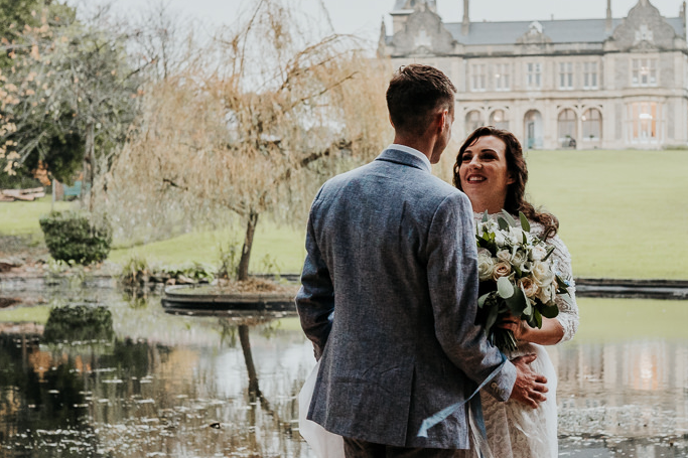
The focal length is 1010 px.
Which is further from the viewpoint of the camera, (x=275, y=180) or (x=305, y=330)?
(x=275, y=180)

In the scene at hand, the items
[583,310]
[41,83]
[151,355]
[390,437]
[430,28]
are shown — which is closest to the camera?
[390,437]

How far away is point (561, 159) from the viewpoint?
161 feet

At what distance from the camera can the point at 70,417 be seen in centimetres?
832

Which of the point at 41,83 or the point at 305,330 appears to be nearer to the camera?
the point at 305,330

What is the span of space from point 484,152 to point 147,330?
11.8m

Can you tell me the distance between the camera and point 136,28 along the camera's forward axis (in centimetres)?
3034

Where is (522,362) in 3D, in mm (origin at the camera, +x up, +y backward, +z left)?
(-391, -2897, -519)

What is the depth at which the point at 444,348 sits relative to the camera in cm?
266

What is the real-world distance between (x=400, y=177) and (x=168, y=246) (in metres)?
27.7

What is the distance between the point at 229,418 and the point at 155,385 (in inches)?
74.9

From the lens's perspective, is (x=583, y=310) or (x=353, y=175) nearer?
(x=353, y=175)

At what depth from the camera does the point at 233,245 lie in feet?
63.1

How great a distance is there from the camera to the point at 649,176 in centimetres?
4128

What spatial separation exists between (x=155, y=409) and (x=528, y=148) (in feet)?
173

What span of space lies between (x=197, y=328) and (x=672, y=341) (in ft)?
21.9

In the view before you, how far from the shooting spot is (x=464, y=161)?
327 centimetres

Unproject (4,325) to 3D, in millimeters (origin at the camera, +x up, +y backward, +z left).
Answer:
(-1417, -15438, 4924)

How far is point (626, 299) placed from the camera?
17899 mm

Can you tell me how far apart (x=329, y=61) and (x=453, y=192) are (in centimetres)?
1479

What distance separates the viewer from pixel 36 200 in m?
41.4

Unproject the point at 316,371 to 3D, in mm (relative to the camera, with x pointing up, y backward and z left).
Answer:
(-415, -2955, 75)

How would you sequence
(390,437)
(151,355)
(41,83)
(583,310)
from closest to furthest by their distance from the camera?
(390,437), (151,355), (583,310), (41,83)
